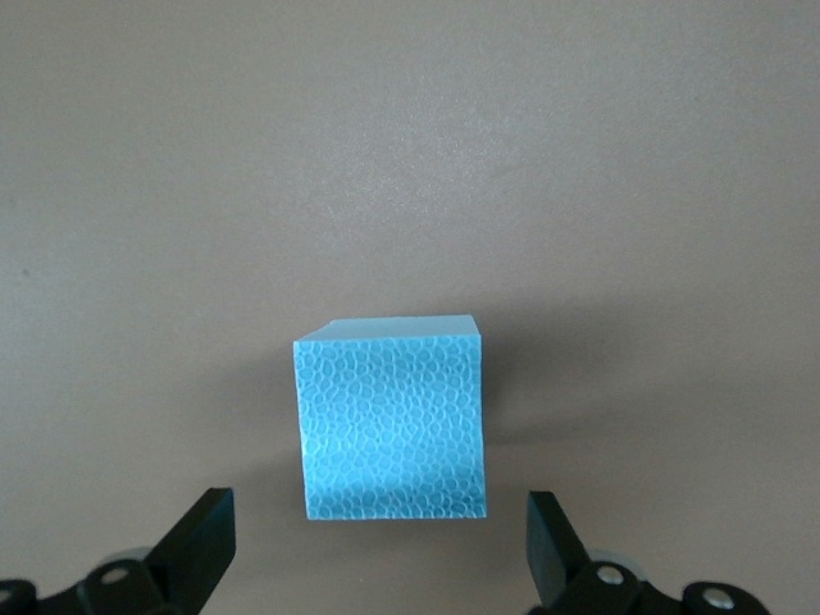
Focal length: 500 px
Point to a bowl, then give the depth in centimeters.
I can't find the bowl in this picture.
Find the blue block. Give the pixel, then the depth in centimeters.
(x=392, y=422), 14.9 centimetres
